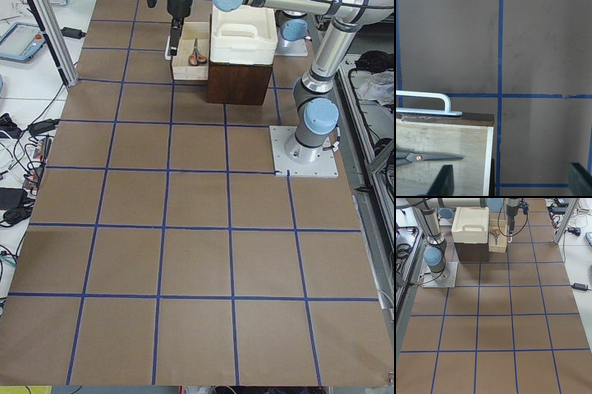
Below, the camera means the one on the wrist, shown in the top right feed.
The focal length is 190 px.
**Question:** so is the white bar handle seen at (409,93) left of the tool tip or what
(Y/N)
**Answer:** Y

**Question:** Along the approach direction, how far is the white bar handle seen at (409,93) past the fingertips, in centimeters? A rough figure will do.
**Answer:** 15 cm

